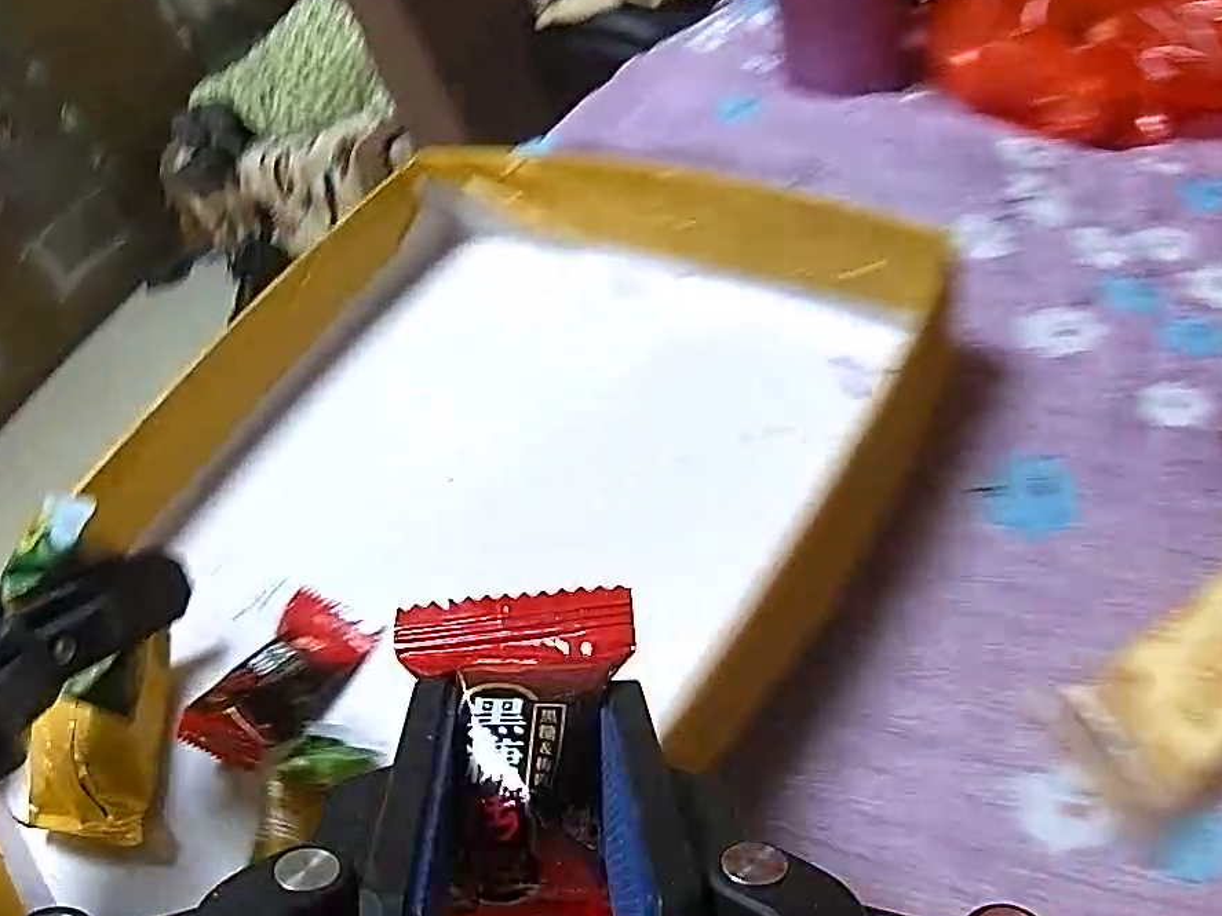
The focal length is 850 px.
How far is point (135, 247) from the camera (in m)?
2.877
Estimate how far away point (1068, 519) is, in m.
0.182
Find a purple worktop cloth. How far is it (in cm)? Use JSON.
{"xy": [1135, 300], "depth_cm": 20.9}
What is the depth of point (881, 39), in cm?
31.2
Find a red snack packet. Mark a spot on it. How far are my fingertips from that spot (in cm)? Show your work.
Where the fingertips would meet: pixel (524, 721), depth ≈ 12.9 cm
Red snack packet: pixel (272, 693), depth ≈ 23.0 cm
Forward = object depth - fingertip depth = 23.0 - 12.9 = 10.1 cm
Right of the fingertips ≈ -7.1 cm
Down from the fingertips ≈ 2.2 cm
Distance = √(forward² + right² + down²) = √(10.1² + (-7.1)² + 2.2²) = 12.5 cm
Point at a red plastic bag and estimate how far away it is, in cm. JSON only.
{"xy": [1113, 3], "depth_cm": 22.9}
